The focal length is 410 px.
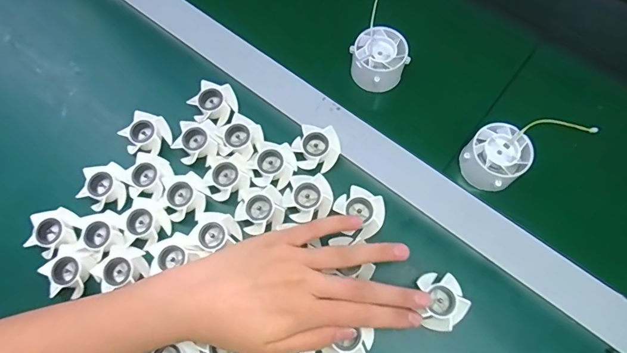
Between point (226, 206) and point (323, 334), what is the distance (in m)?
0.135

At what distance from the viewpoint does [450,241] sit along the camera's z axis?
343 mm

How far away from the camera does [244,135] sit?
0.367 metres

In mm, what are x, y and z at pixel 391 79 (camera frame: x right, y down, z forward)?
(74, -92, 386)

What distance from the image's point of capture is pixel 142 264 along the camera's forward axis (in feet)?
1.104

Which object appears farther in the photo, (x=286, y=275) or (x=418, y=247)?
(x=418, y=247)

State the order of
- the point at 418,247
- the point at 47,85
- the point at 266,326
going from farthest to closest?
the point at 47,85, the point at 418,247, the point at 266,326

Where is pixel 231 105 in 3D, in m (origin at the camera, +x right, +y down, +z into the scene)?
(-0.076, -0.065, 0.378)

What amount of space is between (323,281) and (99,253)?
190 mm

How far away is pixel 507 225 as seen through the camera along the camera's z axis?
38.5 cm

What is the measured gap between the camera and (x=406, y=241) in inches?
13.66

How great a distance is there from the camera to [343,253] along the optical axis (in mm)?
303

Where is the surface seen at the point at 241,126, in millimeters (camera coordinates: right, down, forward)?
(-64, -45, 364)

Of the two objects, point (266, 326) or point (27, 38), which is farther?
point (27, 38)

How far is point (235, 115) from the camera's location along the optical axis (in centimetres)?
36.4

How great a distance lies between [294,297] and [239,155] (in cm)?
13.8

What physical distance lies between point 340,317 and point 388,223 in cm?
9.8

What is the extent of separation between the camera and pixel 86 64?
1.344 ft

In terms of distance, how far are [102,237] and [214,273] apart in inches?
4.90

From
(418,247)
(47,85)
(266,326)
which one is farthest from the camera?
(47,85)

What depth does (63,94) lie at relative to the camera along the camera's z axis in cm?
40.4

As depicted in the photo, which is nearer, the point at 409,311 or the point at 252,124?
the point at 409,311

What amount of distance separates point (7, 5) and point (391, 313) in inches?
19.19
